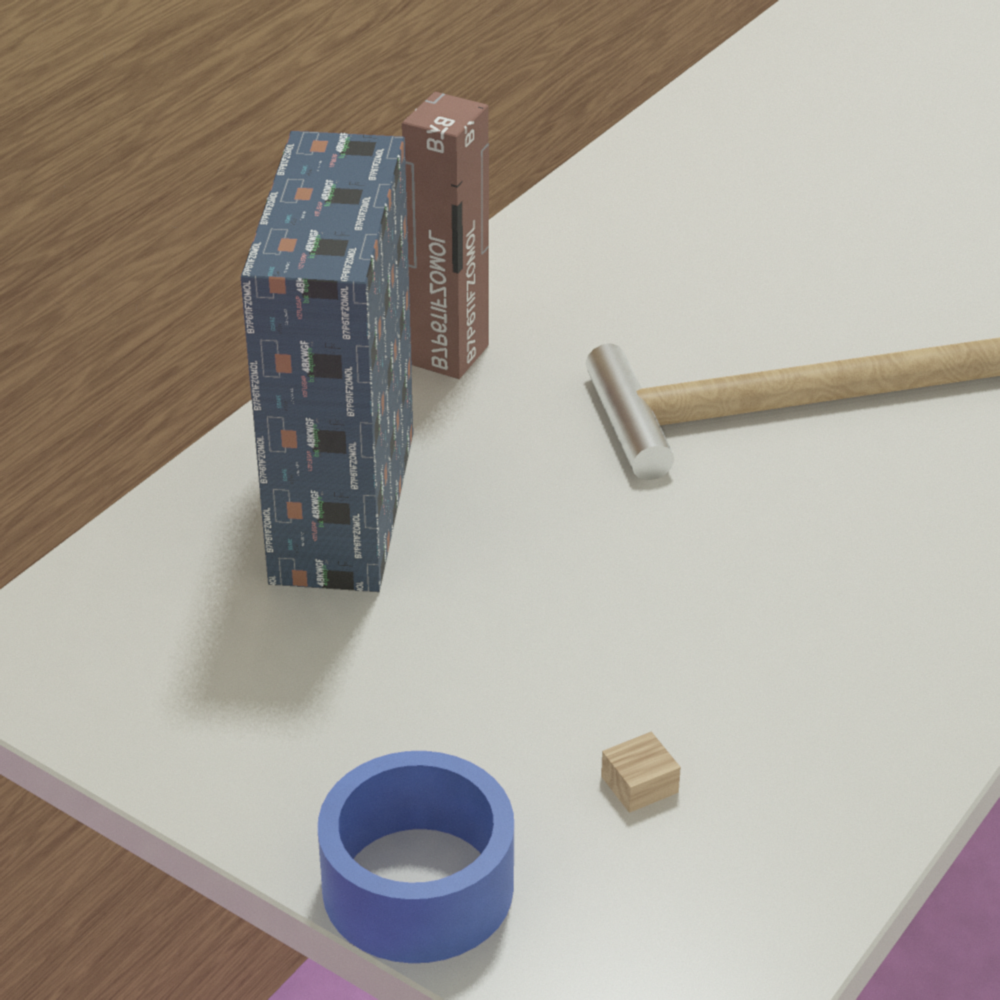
[INFO] the box at (x=448, y=232) depth from viewpoint: 134 cm
[INFO] the hammer at (x=765, y=390) depth from viewpoint: 137 cm
[INFO] the spot at (x=632, y=437) depth from viewpoint: 133 cm
[INFO] the spot at (x=417, y=637) depth from viewpoint: 122 cm
[INFO] the block at (x=640, y=771) depth from viewpoint: 112 cm
[INFO] the spot at (x=331, y=522) depth from viewpoint: 122 cm
[INFO] estimated depth of the spot at (x=896, y=269): 151 cm
[INFO] relative depth the spot at (x=988, y=377) wrt the spot at (x=4, y=658): 21 cm
